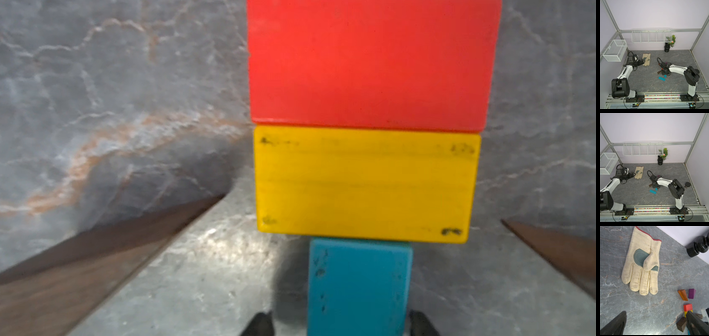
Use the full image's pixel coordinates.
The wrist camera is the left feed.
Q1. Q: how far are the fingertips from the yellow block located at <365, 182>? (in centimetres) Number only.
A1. 5.2

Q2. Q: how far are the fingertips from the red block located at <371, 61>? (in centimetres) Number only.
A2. 8.1

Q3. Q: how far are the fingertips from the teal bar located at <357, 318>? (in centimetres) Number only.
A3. 1.6

